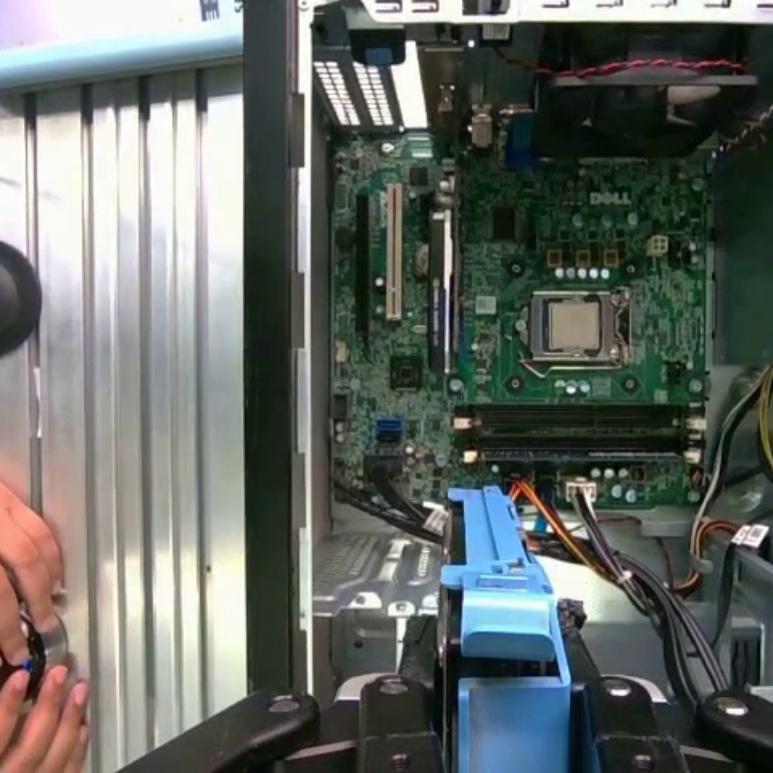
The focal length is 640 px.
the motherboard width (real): 24.5 cm.
